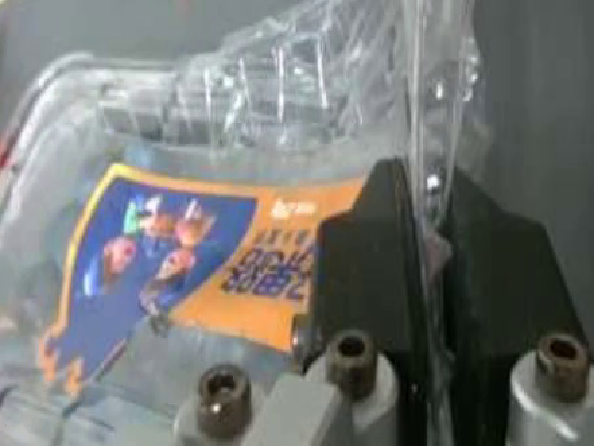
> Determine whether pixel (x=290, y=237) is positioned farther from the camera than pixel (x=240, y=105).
no
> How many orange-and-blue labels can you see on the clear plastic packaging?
Just one
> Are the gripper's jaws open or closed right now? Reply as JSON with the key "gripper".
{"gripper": "closed"}
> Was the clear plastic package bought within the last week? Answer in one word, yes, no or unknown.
Unknown
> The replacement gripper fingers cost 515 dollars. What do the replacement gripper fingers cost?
515 dollars
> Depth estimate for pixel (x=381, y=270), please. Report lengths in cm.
10.5
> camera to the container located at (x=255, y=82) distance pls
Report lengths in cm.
20.0
